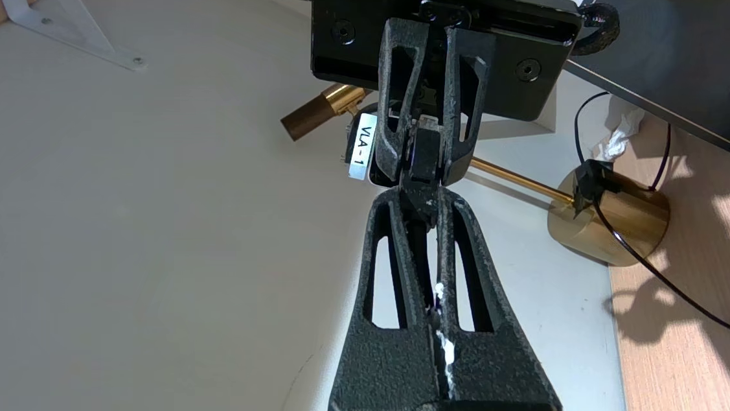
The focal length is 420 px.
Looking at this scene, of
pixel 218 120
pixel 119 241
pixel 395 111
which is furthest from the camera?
pixel 218 120

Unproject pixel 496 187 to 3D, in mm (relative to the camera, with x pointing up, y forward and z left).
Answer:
(28, 634, -201)

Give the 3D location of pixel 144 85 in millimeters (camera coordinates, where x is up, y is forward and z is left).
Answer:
(144, 518, 264)

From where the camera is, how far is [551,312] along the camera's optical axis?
538 mm

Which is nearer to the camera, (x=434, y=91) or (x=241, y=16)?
(x=434, y=91)

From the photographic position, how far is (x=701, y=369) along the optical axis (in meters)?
0.42

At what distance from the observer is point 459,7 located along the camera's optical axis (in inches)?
6.15

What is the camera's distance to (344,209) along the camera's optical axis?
518 mm

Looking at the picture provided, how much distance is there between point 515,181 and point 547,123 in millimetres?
256

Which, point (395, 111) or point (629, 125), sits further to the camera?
point (629, 125)

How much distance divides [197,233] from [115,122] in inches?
6.46

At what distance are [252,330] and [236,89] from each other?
1.045ft

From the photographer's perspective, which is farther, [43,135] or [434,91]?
[43,135]

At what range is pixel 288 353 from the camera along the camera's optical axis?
0.41 m

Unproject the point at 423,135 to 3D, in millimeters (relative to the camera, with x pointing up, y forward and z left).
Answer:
(20, 124, -17)

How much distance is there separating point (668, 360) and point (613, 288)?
142 mm

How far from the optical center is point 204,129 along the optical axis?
1.681 feet

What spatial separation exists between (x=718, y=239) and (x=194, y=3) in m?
0.75

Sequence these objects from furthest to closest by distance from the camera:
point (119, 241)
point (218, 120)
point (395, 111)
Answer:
1. point (218, 120)
2. point (119, 241)
3. point (395, 111)

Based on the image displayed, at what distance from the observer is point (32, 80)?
1.562 feet

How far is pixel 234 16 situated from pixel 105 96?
230mm

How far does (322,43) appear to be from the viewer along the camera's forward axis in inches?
6.95

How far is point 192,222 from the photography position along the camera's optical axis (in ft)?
1.47
